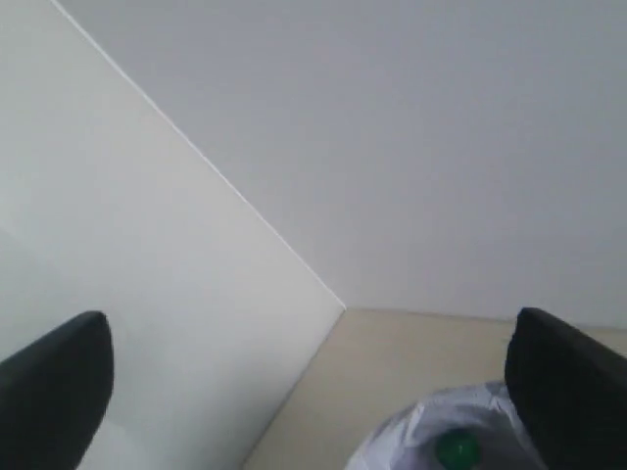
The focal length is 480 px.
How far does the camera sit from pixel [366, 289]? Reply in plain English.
The depth is 843mm.

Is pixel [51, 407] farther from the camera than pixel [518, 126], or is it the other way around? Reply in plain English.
I'd go with pixel [518, 126].

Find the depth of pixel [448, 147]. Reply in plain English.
I'd estimate 470mm.

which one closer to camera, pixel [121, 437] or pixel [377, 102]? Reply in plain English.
Pixel [377, 102] sits closer.

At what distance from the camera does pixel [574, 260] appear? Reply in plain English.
Estimated at 511mm.

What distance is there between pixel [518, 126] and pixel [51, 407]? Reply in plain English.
That's roughly 404mm.

